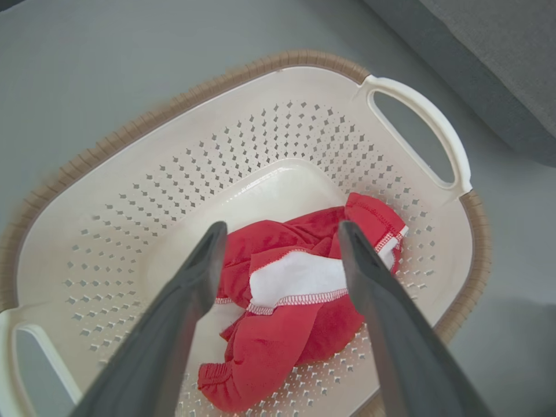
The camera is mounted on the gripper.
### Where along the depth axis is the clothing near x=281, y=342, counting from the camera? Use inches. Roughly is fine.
It's about 8in away.

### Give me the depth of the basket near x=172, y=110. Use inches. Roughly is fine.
Estimated at 8in.

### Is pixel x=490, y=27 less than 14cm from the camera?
No

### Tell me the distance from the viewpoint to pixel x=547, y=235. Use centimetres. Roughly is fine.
About 38cm.

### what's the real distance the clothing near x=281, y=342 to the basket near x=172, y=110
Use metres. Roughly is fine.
roughly 0.19m

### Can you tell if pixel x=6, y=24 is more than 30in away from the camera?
No

